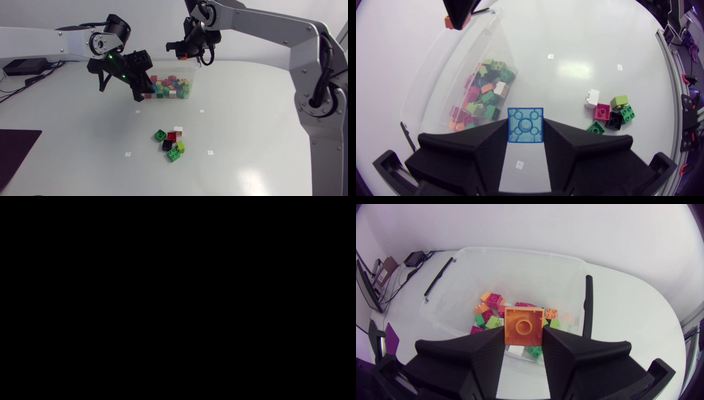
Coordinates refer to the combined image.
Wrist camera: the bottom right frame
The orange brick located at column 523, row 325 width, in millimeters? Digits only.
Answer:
33
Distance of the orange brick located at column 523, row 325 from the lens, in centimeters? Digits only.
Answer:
10.2
